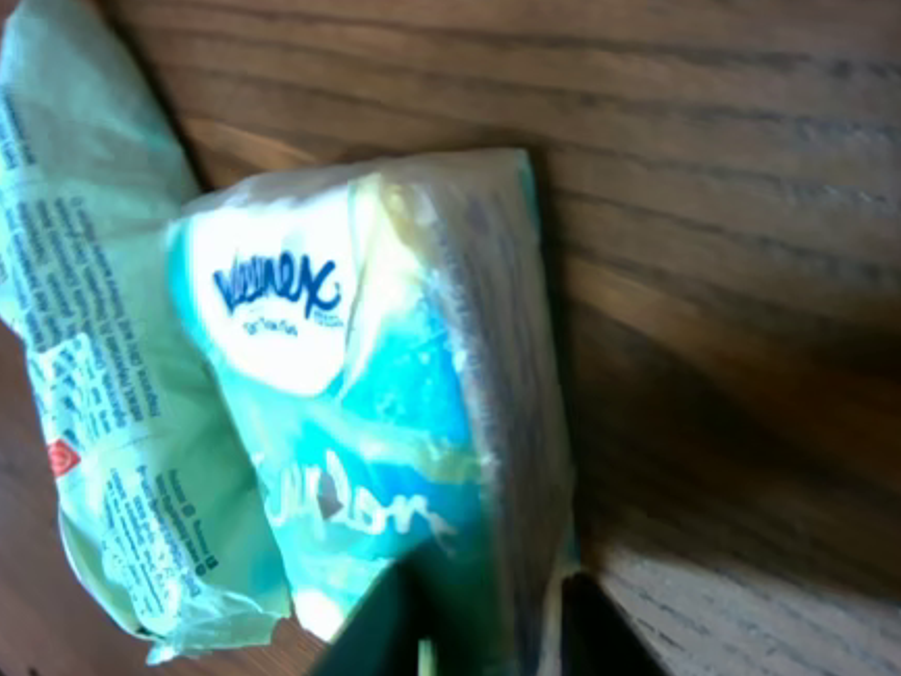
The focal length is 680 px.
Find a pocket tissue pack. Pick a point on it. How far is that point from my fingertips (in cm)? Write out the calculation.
Where the fingertips would meet: pixel (506, 604), depth ≈ 9.5 cm
Pocket tissue pack: pixel (354, 269), depth ≈ 7.6 cm
Forward = object depth - fingertip depth = 7.6 - 9.5 = -1.9 cm
Right of the fingertips ≈ -1.7 cm
Down from the fingertips ≈ -4.5 cm
Straight-line distance = √(forward² + right² + down²) = √((-1.9)² + (-1.7)² + (-4.5)²) = 5.2 cm
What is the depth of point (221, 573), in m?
0.105
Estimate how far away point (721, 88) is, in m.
0.073
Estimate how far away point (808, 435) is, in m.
0.082
